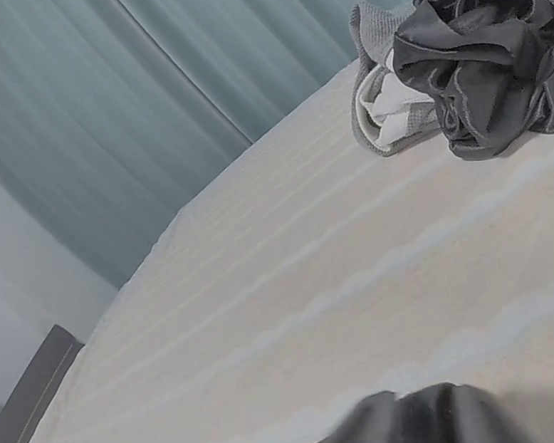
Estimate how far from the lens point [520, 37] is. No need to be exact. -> 0.15 meters, roughly.
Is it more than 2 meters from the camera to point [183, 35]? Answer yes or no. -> No.
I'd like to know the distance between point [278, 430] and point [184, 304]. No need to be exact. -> Roughly 0.35 meters in a straight line.
